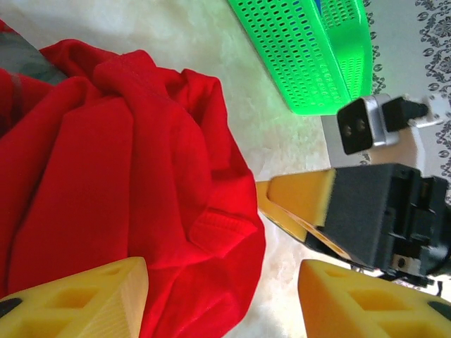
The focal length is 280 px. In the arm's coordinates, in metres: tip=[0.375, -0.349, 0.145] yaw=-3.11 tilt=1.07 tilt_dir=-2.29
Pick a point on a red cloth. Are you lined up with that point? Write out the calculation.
Red cloth: pixel (122, 165)
Where the gripper would land if lowered straight down: (164, 266)
Error right in the picture ≈ -0.017 m
Error up in the picture ≈ 0.041 m
Picture right, in the arm's axes = (cos(yaw), sin(yaw)) = (cos(-3.11), sin(-3.11)) = (-1.000, -0.032)
Picture up, in the arm's axes = (-sin(yaw), cos(yaw)) = (0.032, -1.000)
Move = error right × picture right + error up × picture up = -0.017 × (-1.000, -0.032) + 0.041 × (0.032, -1.000) = (0.018, -0.040) m
Target = tip + move = (0.375, -0.349) + (0.018, -0.040) = (0.393, -0.389) m
Length of the move = √(0.018² + (-0.040)²) = 0.044 m
Lined up (within 0.02 m)? 0.044 ≥ 0.02, so no
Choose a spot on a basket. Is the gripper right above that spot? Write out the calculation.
Basket: pixel (317, 56)
Where the gripper would land if lowered straight down: (164, 266)
Error right in the picture ≈ 0.207 m
Error up in the picture ≈ 0.216 m
Picture right, in the arm's axes = (cos(yaw), sin(yaw)) = (cos(-3.11), sin(-3.11)) = (-1.000, -0.032)
Picture up, in the arm's axes = (-sin(yaw), cos(yaw)) = (0.032, -1.000)
Move = error right × picture right + error up × picture up = 0.207 × (-1.000, -0.032) + 0.216 × (0.032, -1.000) = (-0.200, -0.223) m
Target = tip + move = (0.375, -0.349) + (-0.200, -0.223) = (0.175, -0.572) m
Length of the move = √((-0.200)² + (-0.223)²) = 0.300 m
Lined up (within 0.02 m)? 0.300 ≥ 0.02, so no
